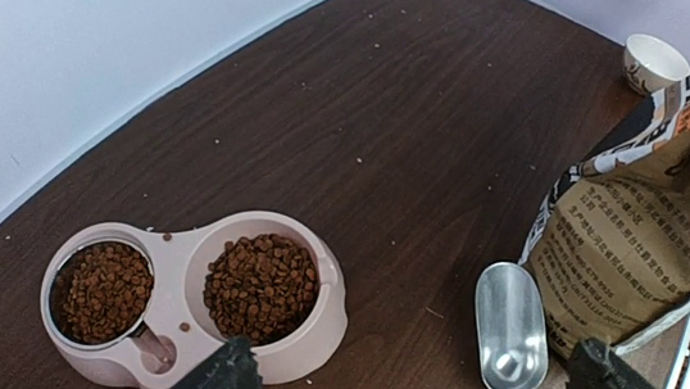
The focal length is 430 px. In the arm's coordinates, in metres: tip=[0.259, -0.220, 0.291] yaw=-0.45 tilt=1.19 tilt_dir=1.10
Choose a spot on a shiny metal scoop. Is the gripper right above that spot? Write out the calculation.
Shiny metal scoop: pixel (508, 302)
Going straight down, the gripper lands: below the picture
Error right in the picture ≈ 0.090 m
Error up in the picture ≈ 0.111 m
Picture right, in the arm's axes = (cos(yaw), sin(yaw)) = (cos(-0.45), sin(-0.45)) = (0.900, -0.435)
Picture up, in the arm's axes = (-sin(yaw), cos(yaw)) = (0.435, 0.900)
Move = error right × picture right + error up × picture up = 0.090 × (0.900, -0.435) + 0.111 × (0.435, 0.900) = (0.129, 0.061) m
New position = tip + move = (0.259, -0.220) + (0.129, 0.061) = (0.388, -0.159) m
Distance to move = √(0.129² + 0.061²) = 0.143 m
Lined up (within 0.02 m)? 0.143 ≥ 0.02, so no
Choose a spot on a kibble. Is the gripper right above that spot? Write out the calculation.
Kibble: pixel (100, 293)
Going straight down, the gripper lands: below the picture
Error right in the picture ≈ -0.257 m
Error up in the picture ≈ 0.078 m
Picture right, in the arm's axes = (cos(yaw), sin(yaw)) = (cos(-0.45), sin(-0.45)) = (0.900, -0.435)
Picture up, in the arm's axes = (-sin(yaw), cos(yaw)) = (0.435, 0.900)
Move = error right × picture right + error up × picture up = -0.257 × (0.900, -0.435) + 0.078 × (0.435, 0.900) = (-0.197, 0.182) m
New position = tip + move = (0.259, -0.220) + (-0.197, 0.182) = (0.062, -0.038) m
Distance to move = √((-0.197)² + 0.182²) = 0.268 m
Lined up (within 0.02 m)? 0.268 ≥ 0.02, so no
